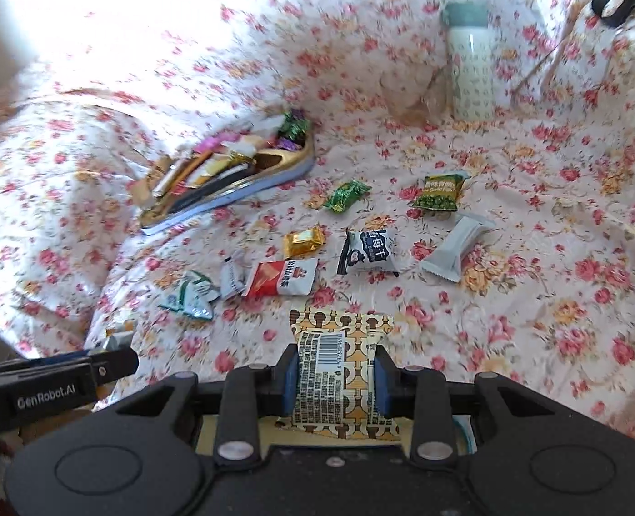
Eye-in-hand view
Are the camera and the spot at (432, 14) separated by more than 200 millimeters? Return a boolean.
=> true
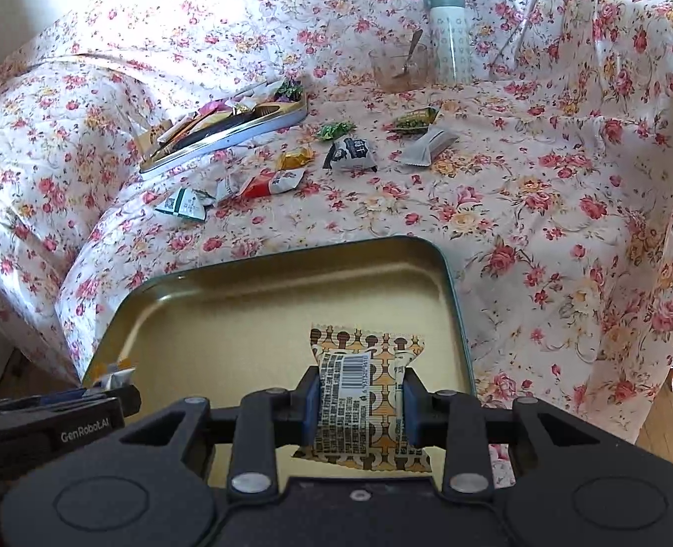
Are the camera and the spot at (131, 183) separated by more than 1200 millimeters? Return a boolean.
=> false
